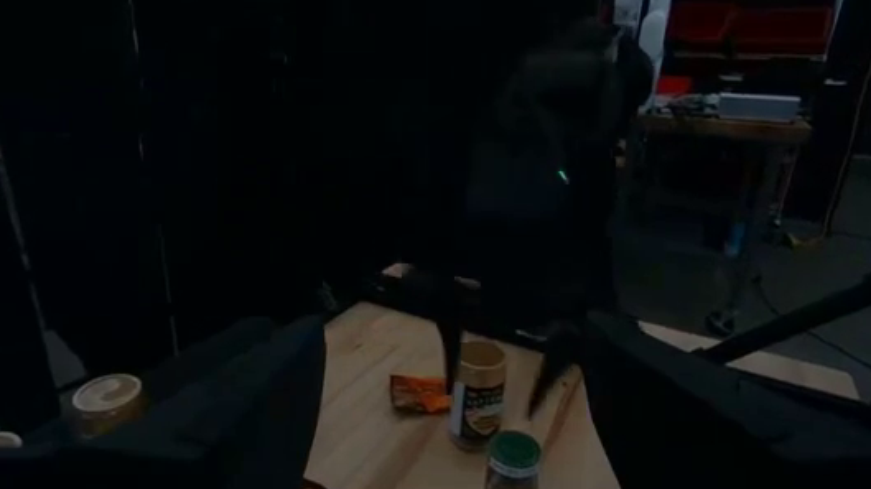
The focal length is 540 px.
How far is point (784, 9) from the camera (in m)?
3.160
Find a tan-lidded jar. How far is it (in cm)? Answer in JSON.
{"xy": [476, 409], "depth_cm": 57.5}
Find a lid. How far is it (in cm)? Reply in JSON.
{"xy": [512, 447], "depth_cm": 45.2}
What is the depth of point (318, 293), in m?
0.885
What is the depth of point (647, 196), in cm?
273.9
